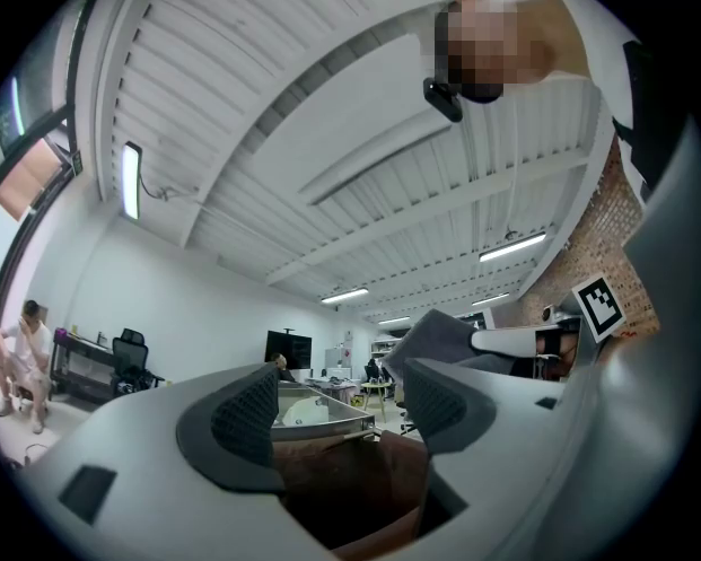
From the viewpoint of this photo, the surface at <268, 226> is 2.21 m away.
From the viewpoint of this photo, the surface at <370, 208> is 2.00 m away.
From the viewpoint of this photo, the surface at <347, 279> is 3.86 m away.
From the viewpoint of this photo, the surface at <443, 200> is 1.74 m away.
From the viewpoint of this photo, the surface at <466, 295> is 4.73 m away.
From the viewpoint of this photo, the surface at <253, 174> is 1.46 m away.
